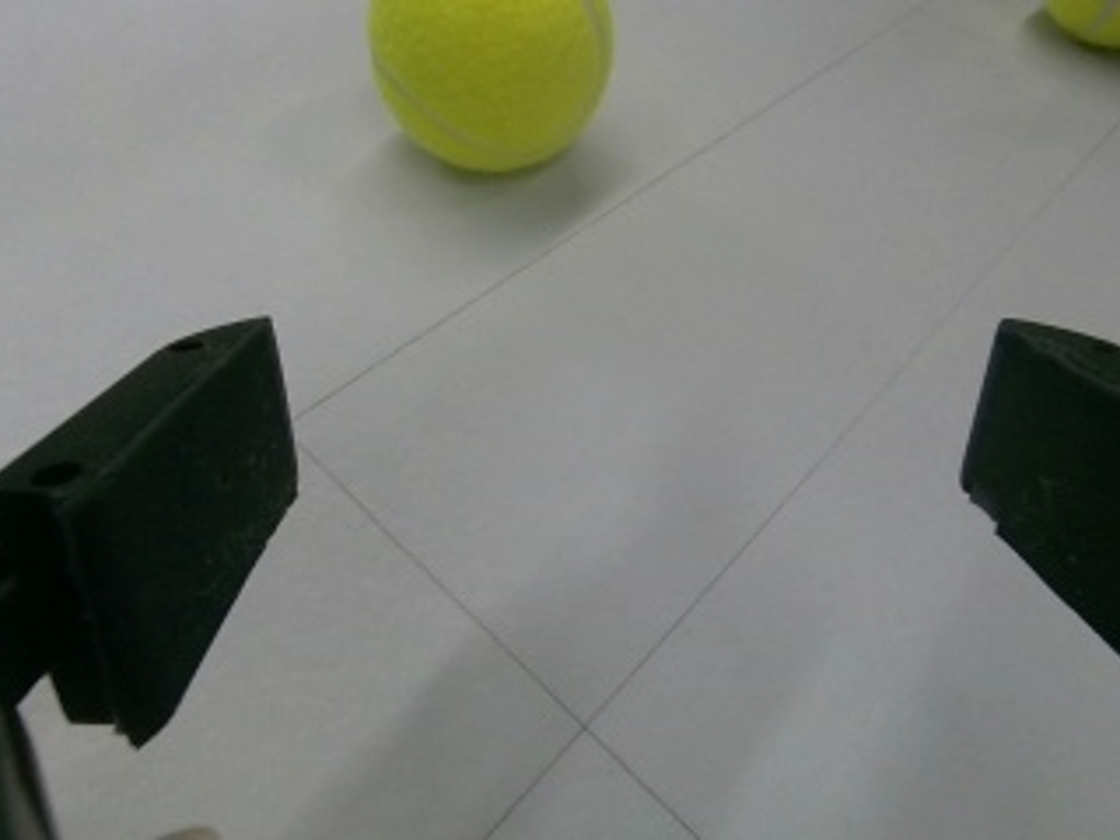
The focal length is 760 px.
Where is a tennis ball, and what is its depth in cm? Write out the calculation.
Location: (491, 64)
Edge pixels: (379, 85), (603, 85)
Size in pixels = 603 - 379 = 224 px
Real size: about 5.9 cm
Distance from the camera = focal length * real size / size in pixels = 760 * 5.9 / 224 = 20.0 cm
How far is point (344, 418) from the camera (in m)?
0.169
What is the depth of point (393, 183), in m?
0.222
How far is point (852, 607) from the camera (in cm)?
15.2
